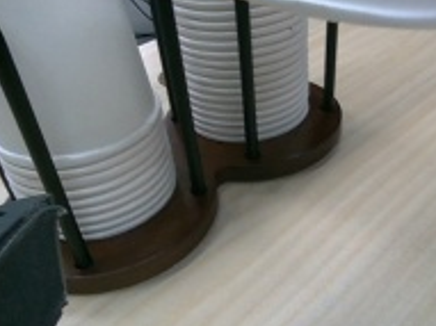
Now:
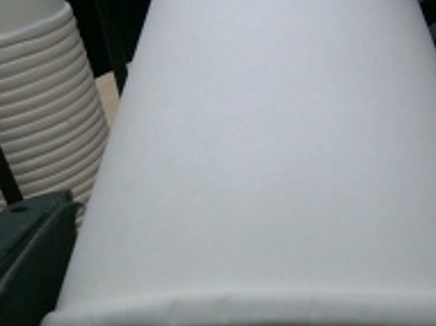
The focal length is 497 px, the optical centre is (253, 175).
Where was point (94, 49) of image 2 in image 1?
out of view
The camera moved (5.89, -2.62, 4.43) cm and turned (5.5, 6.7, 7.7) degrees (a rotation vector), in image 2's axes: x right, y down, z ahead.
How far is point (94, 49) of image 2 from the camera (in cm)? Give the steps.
In image 1: out of view, so can't triangulate
Depth ≈ 127.8 cm
